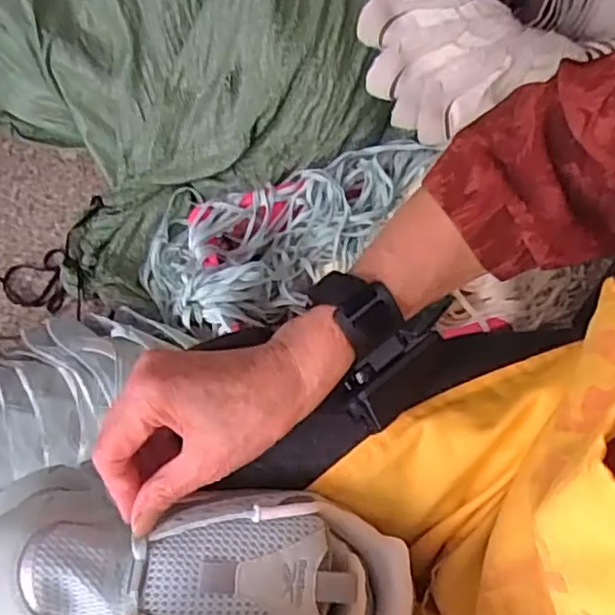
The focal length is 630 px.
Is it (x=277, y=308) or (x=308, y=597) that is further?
(x=277, y=308)

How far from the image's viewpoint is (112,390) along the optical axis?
2.338 feet

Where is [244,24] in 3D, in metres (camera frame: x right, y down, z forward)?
(-0.083, -0.368, 0.838)

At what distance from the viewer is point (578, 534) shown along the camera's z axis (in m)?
0.23

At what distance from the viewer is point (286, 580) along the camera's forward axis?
34.0 cm

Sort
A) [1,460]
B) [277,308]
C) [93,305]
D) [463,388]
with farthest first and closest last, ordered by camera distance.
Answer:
[93,305] → [277,308] → [1,460] → [463,388]

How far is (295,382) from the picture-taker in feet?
1.12

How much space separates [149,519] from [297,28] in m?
0.65

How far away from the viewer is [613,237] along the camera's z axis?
1.247 feet

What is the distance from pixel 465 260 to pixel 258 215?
1.771 feet

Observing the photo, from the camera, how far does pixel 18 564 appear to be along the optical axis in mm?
332

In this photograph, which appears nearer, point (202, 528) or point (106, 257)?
point (202, 528)

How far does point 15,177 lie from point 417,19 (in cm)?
69.0

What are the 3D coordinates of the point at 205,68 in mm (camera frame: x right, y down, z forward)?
(-143, -334, 898)

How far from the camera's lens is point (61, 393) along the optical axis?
0.72 meters

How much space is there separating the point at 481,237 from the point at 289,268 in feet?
1.64

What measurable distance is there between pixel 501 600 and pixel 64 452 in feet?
1.75

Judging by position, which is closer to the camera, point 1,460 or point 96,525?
point 96,525

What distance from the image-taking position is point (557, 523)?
0.780ft

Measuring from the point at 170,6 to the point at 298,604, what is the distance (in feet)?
2.66

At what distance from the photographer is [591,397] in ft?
0.98

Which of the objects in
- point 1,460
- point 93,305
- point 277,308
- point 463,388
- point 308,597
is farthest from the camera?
point 93,305

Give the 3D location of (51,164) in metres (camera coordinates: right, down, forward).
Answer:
(-0.427, -0.237, 1.054)
